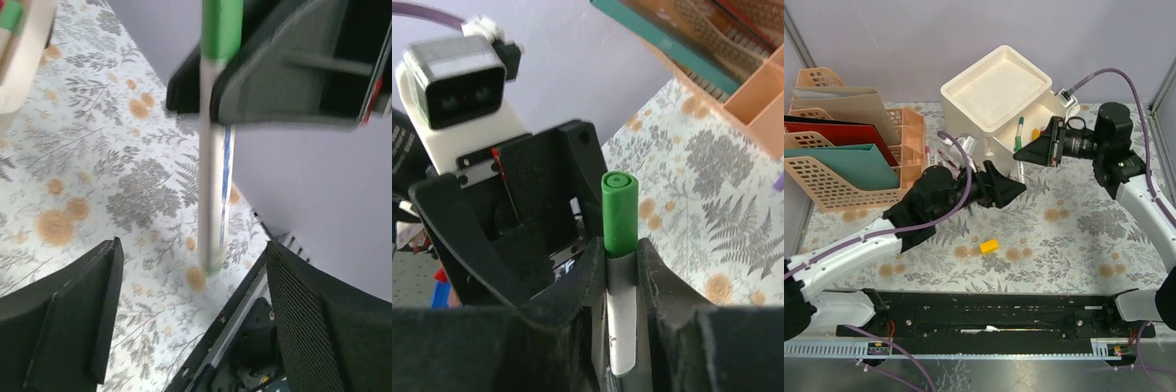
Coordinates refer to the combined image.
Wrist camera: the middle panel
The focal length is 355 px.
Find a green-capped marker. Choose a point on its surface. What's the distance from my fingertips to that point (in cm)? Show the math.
Where the fingertips would meet: pixel (622, 243), depth ≈ 14.9 cm
Green-capped marker: pixel (619, 221), depth ≈ 12.0 cm
Forward = object depth - fingertip depth = 12.0 - 14.9 = -2.9 cm
Right of the fingertips ≈ -0.1 cm
Down from the fingertips ≈ -1.1 cm
Distance = sqrt(forward^2 + right^2 + down^2) = sqrt((-2.9)^2 + (-0.1)^2 + (-1.1)^2) = 3.1 cm
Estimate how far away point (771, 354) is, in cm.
3.1
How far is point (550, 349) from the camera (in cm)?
4.7
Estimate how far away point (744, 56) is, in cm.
53.1
